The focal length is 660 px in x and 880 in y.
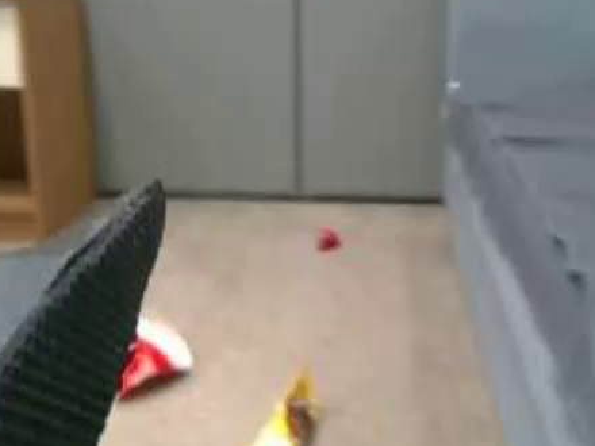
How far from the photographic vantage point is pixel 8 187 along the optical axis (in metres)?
1.68

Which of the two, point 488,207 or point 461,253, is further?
point 461,253

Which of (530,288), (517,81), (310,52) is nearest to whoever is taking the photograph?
(530,288)

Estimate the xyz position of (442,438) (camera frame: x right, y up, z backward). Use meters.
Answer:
(0.195, -0.216, -0.868)

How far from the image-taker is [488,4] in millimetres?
1482

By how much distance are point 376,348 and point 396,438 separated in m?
0.22

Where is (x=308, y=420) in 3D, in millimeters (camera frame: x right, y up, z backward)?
(19, -201, -909)

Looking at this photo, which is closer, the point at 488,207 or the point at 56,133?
the point at 488,207

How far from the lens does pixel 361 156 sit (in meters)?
1.72

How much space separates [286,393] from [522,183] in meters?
0.42

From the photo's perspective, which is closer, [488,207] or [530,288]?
[530,288]

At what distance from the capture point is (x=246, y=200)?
5.727 feet

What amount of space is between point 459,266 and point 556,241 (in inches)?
28.73

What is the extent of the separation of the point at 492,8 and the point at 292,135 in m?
0.56

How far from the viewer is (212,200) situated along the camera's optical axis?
5.735 ft

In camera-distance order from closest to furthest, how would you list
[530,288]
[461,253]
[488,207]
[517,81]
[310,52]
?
[530,288] → [488,207] → [461,253] → [517,81] → [310,52]

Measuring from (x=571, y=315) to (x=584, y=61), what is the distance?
107.7cm

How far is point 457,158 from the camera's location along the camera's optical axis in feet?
3.92

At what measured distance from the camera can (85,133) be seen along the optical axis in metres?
1.74

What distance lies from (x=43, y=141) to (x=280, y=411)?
89.3cm

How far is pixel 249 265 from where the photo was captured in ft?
4.56

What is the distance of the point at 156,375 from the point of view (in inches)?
40.99

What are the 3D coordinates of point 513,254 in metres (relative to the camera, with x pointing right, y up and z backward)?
(0.248, -0.028, -0.733)
